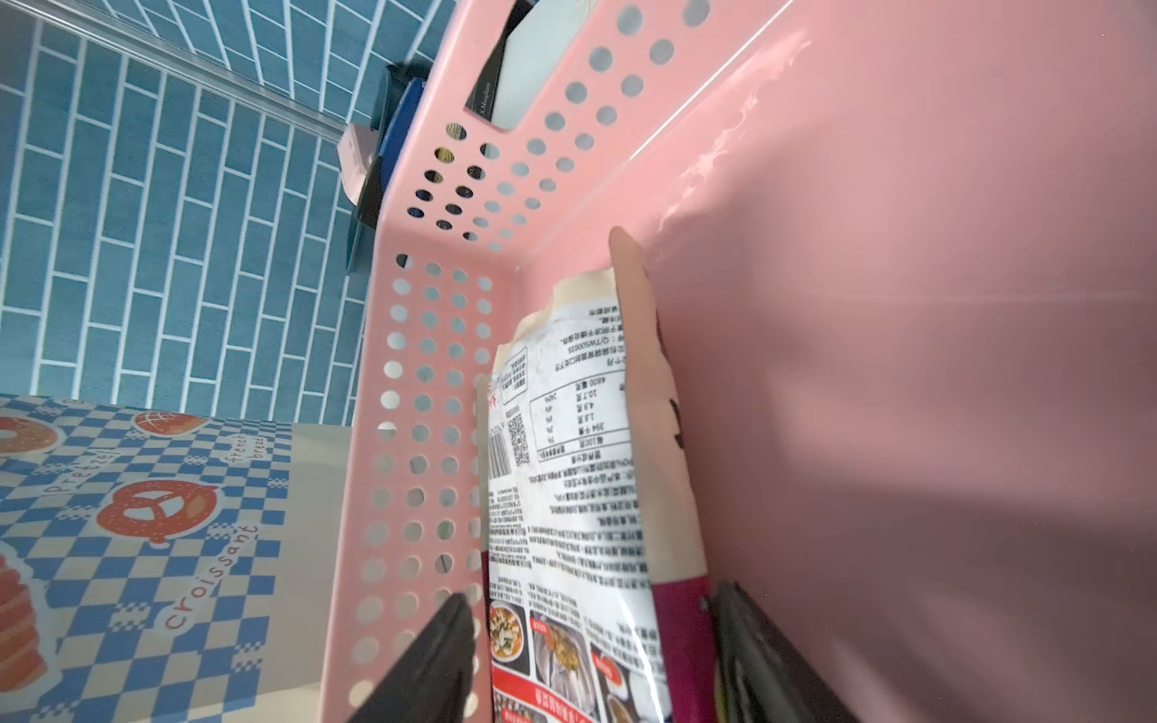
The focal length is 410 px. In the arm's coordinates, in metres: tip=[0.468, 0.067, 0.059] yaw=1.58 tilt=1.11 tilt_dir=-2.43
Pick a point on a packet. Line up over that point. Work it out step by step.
Packet: at (596, 568)
Going straight down, the gripper lands at: (588, 605)
Error right in the picture ≈ 0.004 m
Error up in the picture ≈ 0.008 m
Picture right, in the arm's axes = (cos(yaw), sin(yaw)) = (cos(1.58), sin(1.58)) = (-0.009, 1.000)
Picture up, in the arm's axes = (-sin(yaw), cos(yaw)) = (-1.000, -0.009)
Move = error right · picture right + error up · picture up = 0.004 · (-0.009, 1.000) + 0.008 · (-1.000, -0.009) = (-0.008, 0.004) m
New position = tip + move = (0.468, 0.067) + (-0.008, 0.004) = (0.460, 0.071) m
Length of the move = √((-0.008)² + 0.004²) = 0.009 m
Lined up to begin with (within 0.02 m)? 0.009 < 0.02, so yes
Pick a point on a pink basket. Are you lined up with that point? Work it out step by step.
Pink basket: at (906, 282)
Going straight down, the gripper lands at: (588, 605)
Error right in the picture ≈ 0.063 m
Error up in the picture ≈ 0.065 m
Picture right, in the arm's axes = (cos(yaw), sin(yaw)) = (cos(1.58), sin(1.58)) = (-0.009, 1.000)
Picture up, in the arm's axes = (-sin(yaw), cos(yaw)) = (-1.000, -0.009)
Move = error right · picture right + error up · picture up = 0.063 · (-0.009, 1.000) + 0.065 · (-1.000, -0.009) = (-0.066, 0.062) m
New position = tip + move = (0.468, 0.067) + (-0.066, 0.062) = (0.402, 0.129) m
Length of the move = √((-0.066)² + 0.062²) = 0.091 m
Lined up (within 0.02 m)? 0.091 ≥ 0.02, so no
